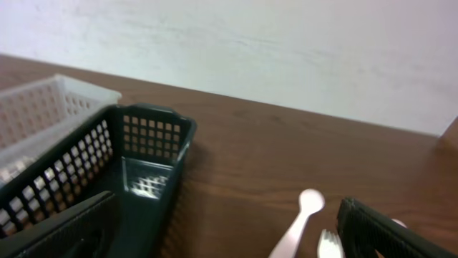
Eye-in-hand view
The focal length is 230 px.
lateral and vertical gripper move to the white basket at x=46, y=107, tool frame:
left by 27.3cm; down by 4.4cm
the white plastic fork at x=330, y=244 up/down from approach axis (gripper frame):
down by 17.1cm
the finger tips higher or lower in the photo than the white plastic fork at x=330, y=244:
higher
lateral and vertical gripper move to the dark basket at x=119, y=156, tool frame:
left by 16.3cm; down by 11.3cm
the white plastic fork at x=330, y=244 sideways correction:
right by 12.4cm
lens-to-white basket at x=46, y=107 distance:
34.7cm
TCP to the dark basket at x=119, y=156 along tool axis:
22.7cm
